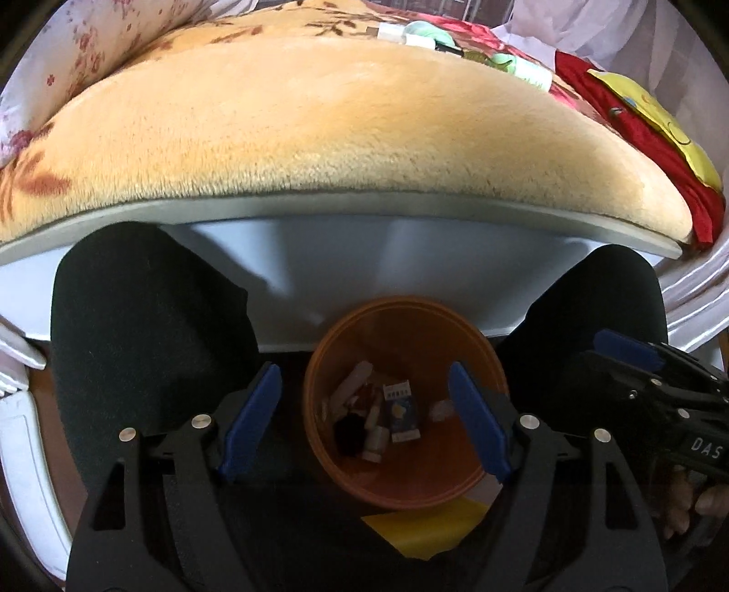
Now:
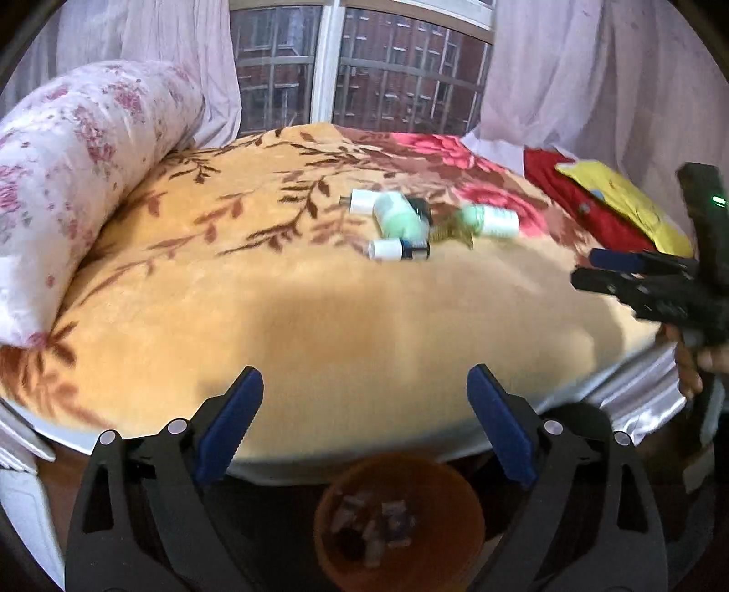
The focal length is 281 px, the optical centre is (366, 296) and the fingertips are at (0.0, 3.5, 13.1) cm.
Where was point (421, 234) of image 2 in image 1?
[455, 45]
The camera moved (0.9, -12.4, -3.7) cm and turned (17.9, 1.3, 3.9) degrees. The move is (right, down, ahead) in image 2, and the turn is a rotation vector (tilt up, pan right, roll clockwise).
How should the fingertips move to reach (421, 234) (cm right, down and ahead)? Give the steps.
In image 1: (455, 45)
Lens distortion: too large to triangulate
Depth by eye ≈ 30.5 cm
Right of the camera ≈ 6.1 cm
Down from the camera ≈ -6.9 cm
From the fingertips = (right, down, depth) - fingertips = (6.1, -6.9, 30.5) - (0.0, 3.5, 13.1) = (6.1, -10.4, 17.4) cm
Between the fingers? no
